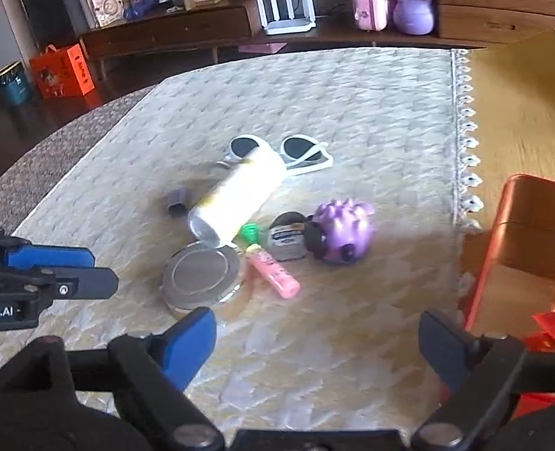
**Question:** the camera and point (x=389, y=104) less than 1 m apart?
Options: Yes | No
**Answer:** Yes

**Question:** Not the pixel distance, the real one: how far is point (x=343, y=39) from point (x=389, y=104)?
Options: 2.4 m | 1.3 m
**Answer:** 1.3 m

**Question:** Answer this for the image: point (x=81, y=90) closer to the camera than point (x=434, y=36)?
Options: Yes | No
**Answer:** No

**Question:** Depth to point (x=343, y=39), please.
Options: 1.6 m | 3.3 m
**Answer:** 1.6 m

**Question:** Tell me if point (x=17, y=109) is nearer to the camera than 2 m.
Options: No | Yes
**Answer:** No

**Question:** distance from camera to point (x=367, y=122)?
Options: 1.3 m | 0.8 m | 0.5 m
**Answer:** 0.5 m

